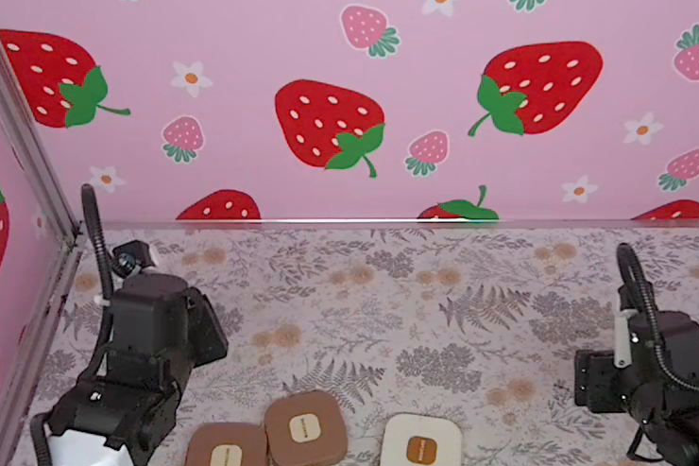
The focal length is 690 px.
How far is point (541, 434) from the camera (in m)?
0.98
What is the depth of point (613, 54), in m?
1.03
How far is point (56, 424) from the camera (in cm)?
53.9
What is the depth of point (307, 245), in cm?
121.0
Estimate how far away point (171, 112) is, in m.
1.09
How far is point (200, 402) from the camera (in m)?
1.01
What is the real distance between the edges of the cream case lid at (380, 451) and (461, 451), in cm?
11.3
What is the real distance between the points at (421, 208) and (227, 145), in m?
0.36
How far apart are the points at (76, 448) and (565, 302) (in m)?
0.83
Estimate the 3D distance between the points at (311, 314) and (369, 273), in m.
0.13
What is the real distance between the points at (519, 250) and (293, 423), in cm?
51.5
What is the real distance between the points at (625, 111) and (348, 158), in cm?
45.1
